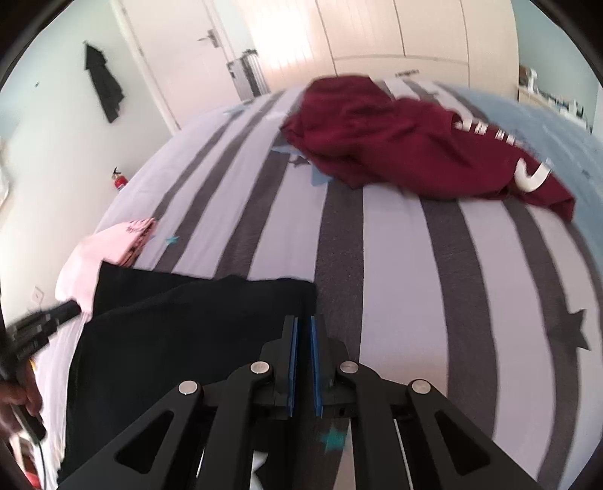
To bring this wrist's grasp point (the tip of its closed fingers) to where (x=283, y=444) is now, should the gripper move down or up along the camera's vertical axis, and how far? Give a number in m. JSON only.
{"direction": "down", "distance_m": 0.071}

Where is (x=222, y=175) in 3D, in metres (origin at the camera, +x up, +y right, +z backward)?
(0.132, -0.122, -0.326)

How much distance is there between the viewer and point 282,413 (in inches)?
2.46

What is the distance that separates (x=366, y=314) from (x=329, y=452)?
96 mm

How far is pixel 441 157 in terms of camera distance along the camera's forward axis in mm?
195

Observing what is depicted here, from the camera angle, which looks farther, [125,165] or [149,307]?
[125,165]

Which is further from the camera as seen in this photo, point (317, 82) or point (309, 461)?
point (317, 82)

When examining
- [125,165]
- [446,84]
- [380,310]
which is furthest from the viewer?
[125,165]

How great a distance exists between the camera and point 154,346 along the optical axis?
14.5cm

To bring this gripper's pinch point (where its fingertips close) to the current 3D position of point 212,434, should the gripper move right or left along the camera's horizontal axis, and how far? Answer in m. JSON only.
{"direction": "left", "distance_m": 0.025}

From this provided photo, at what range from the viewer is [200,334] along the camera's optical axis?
0.150 m

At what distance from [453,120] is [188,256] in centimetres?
36.4

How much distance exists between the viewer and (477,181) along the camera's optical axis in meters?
0.175

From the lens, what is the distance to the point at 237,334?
0.146m

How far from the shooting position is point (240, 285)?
0.170m

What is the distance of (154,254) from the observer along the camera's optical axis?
0.257 m

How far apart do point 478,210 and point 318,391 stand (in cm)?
22.2

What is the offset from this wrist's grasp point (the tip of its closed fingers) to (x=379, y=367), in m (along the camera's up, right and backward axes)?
(-0.030, 0.047, -0.002)

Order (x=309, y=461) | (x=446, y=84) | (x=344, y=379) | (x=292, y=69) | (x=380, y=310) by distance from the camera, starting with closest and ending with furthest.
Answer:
(x=344, y=379), (x=309, y=461), (x=380, y=310), (x=446, y=84), (x=292, y=69)

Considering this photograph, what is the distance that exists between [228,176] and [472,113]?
0.495 m

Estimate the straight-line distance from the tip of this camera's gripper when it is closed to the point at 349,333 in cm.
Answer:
3.8

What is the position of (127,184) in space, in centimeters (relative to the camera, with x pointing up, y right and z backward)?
(21.9, -49.6, -49.8)

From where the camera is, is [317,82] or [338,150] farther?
[317,82]

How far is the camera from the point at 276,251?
0.210 meters

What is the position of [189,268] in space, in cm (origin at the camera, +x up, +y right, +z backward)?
(-0.7, -11.7, -22.3)

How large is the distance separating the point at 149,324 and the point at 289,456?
14.4 centimetres

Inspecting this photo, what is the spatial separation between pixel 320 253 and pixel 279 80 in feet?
4.214
